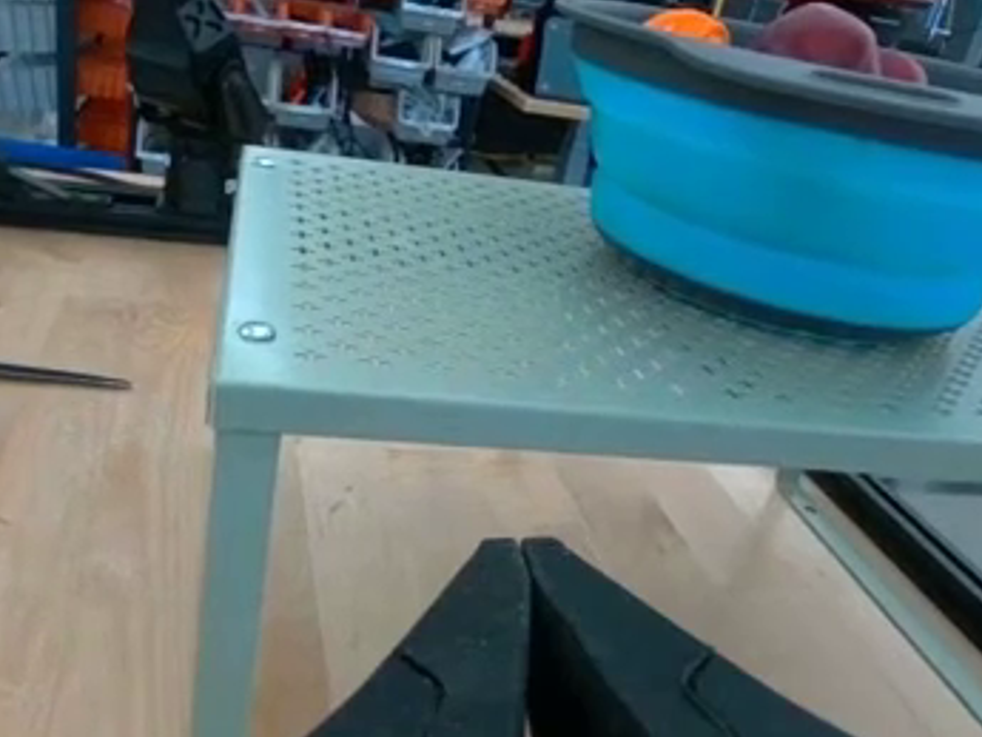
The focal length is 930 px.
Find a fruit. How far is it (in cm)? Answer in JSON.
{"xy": [826, 29], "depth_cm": 30.3}
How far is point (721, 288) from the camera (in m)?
0.291
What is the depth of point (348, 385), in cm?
21.1
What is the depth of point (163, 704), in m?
0.318
